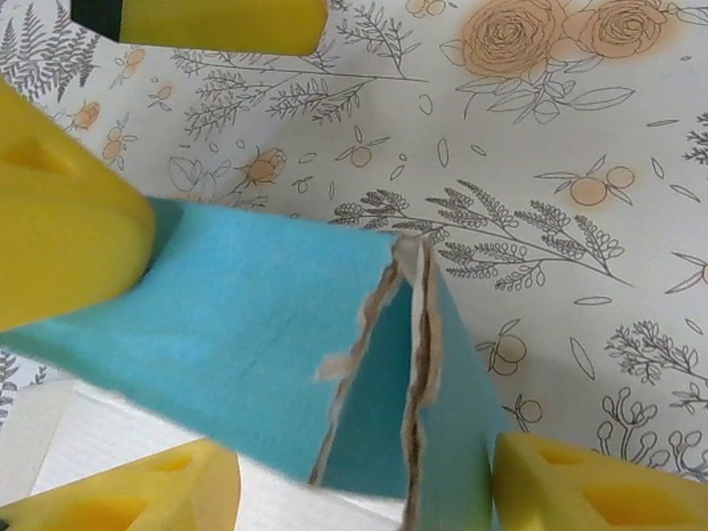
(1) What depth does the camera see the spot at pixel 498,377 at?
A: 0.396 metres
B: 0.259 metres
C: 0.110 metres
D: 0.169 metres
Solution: D
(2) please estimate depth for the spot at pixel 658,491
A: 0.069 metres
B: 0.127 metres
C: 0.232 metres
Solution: A
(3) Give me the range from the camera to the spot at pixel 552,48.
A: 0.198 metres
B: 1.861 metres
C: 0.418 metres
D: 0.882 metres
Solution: A
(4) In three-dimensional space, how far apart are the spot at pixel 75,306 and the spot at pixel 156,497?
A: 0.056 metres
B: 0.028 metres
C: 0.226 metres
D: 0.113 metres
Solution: B
